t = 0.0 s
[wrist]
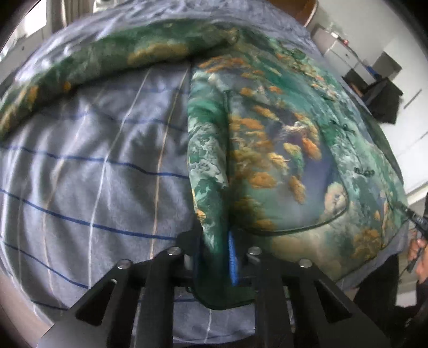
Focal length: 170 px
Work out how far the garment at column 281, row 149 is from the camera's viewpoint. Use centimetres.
16.5

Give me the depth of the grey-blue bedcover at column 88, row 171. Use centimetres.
13.5

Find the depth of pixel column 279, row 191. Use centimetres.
14.6

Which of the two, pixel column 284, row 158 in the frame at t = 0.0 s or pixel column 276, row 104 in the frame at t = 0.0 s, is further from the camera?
pixel column 276, row 104 in the frame at t = 0.0 s

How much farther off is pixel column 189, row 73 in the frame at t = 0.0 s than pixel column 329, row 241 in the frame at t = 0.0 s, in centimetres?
8.9

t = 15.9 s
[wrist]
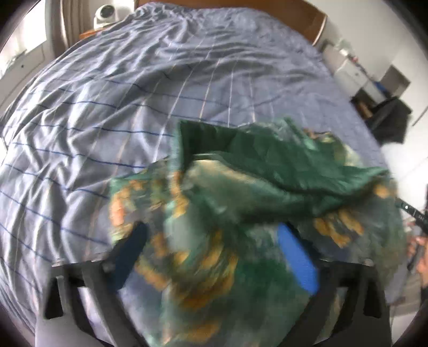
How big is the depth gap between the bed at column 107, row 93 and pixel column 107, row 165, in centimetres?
4.1

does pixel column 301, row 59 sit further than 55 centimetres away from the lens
Yes.

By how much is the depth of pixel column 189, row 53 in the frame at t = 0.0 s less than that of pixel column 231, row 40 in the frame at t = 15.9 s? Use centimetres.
31.9

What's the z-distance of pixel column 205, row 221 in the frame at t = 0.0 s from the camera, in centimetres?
10.3

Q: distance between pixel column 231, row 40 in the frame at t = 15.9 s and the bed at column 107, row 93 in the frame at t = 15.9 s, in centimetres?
63.0

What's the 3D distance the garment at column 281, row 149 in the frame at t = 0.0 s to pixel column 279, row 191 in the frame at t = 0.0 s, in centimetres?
4.7

